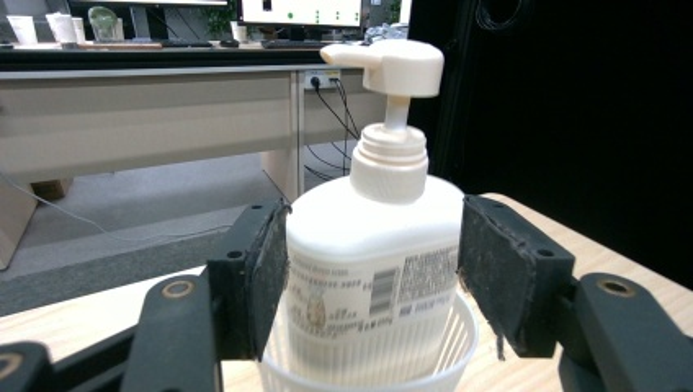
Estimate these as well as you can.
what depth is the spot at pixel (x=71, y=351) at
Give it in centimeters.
30.1 cm

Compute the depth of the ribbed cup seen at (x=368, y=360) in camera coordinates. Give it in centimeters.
18.6 cm

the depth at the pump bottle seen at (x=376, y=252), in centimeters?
15.4 cm

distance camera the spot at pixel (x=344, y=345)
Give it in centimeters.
17.5 cm

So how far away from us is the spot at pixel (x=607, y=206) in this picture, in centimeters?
104.8 cm

